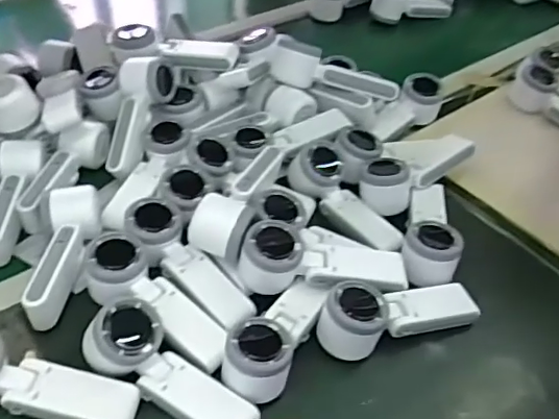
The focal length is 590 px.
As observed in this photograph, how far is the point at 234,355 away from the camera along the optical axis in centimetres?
49.1

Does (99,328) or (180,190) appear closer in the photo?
(99,328)

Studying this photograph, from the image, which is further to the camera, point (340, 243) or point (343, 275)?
point (340, 243)

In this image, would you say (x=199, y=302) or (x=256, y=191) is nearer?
(x=199, y=302)

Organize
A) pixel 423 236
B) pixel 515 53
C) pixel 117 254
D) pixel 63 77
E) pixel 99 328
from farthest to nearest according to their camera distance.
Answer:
pixel 515 53, pixel 63 77, pixel 423 236, pixel 117 254, pixel 99 328

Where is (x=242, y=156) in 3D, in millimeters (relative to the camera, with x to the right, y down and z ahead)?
(-44, -62, 693)

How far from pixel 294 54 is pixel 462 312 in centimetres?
39.0

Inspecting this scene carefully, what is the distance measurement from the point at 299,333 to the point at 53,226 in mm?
270

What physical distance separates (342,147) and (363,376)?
0.29 m

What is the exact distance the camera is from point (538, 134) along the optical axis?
2.844 ft

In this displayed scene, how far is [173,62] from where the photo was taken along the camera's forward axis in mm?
764

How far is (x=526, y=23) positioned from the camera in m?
1.18

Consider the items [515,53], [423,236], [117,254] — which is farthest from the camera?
[515,53]

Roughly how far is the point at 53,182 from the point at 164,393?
11.60 inches

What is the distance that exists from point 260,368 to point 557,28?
97.2 cm

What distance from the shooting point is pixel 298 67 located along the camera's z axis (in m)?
0.77

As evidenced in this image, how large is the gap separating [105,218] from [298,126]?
0.27 m

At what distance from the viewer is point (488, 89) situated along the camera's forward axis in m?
0.94

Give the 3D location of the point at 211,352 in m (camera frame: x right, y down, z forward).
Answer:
(-0.061, 0.127, 0.521)

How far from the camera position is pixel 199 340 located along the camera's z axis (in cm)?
52.8

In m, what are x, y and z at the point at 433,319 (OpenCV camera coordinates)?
(0.147, 0.105, 0.563)

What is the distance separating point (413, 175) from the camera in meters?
0.70

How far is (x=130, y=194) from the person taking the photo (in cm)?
66.3
